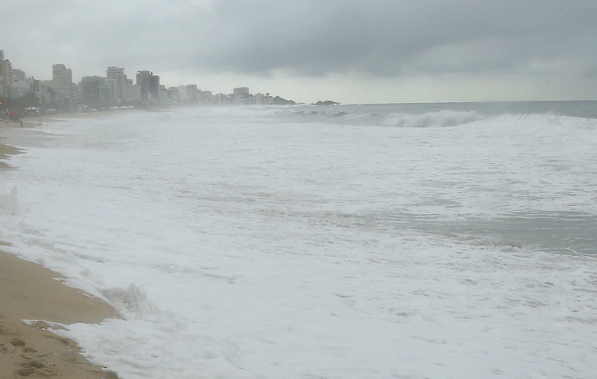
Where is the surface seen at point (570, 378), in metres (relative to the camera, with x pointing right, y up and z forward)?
(2.06, -1.45, 5.41)

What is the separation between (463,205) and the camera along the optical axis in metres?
15.2

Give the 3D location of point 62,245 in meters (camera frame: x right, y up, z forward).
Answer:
(-2.96, -0.71, 8.51)

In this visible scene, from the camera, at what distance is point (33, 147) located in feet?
122

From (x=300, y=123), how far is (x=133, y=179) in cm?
5882

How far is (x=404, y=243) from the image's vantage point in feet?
35.5

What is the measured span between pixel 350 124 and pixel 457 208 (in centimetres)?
5696

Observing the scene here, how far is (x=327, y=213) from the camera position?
46.3ft

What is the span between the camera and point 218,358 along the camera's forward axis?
5.01 metres

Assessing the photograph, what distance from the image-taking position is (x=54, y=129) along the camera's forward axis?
69.6m

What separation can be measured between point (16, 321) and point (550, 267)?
688cm

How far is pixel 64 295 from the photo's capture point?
6.00 meters

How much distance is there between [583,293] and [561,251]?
8.31 feet

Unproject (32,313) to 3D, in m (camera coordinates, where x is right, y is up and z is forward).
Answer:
(-2.04, -0.95, 5.17)

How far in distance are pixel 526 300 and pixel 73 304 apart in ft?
15.4

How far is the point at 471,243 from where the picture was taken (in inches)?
429

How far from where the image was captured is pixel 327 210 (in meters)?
14.7
